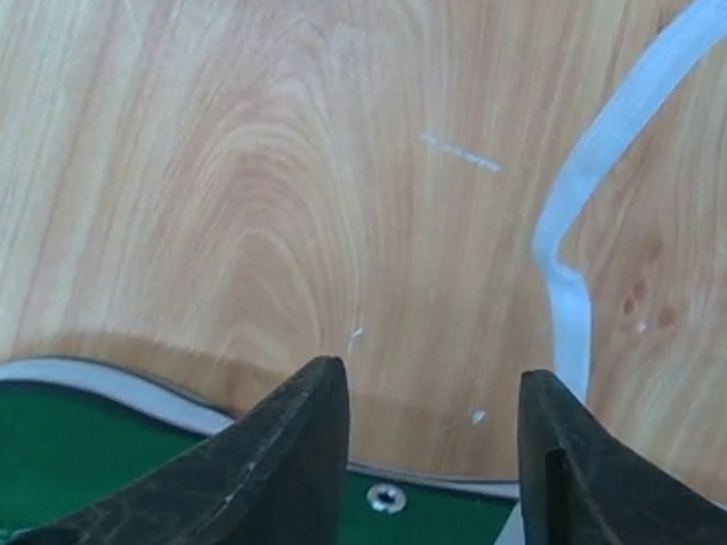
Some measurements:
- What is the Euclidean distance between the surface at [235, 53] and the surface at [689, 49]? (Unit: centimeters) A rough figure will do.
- 12 centimeters
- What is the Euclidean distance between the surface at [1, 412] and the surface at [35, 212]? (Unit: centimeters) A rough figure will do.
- 5 centimeters
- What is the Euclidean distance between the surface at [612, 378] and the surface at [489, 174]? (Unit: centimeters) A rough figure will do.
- 7 centimeters
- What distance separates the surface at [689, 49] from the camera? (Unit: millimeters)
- 223 millimeters
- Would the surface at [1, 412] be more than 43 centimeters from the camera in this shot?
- no
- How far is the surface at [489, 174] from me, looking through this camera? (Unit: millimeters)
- 226 millimeters
